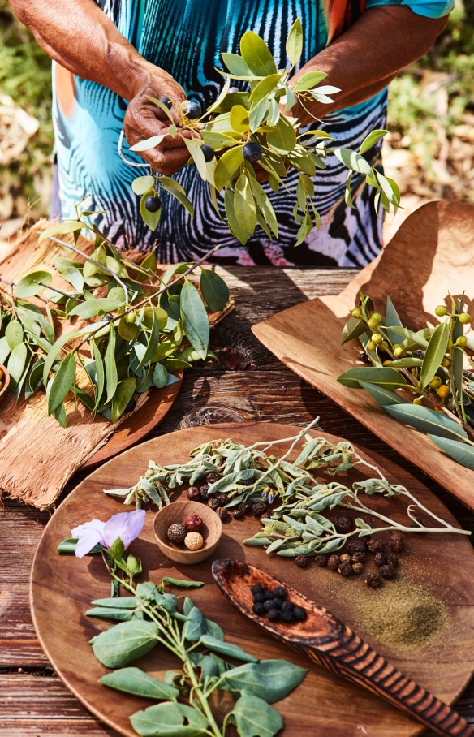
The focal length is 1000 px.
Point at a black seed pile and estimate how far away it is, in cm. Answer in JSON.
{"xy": [276, 605], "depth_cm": 86.8}
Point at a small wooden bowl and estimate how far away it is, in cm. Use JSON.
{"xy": [179, 518], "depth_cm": 94.6}
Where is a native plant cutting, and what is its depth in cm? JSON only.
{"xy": [259, 144], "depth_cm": 90.6}
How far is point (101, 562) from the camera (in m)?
0.912
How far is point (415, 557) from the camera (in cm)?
93.8
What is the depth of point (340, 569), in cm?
91.9
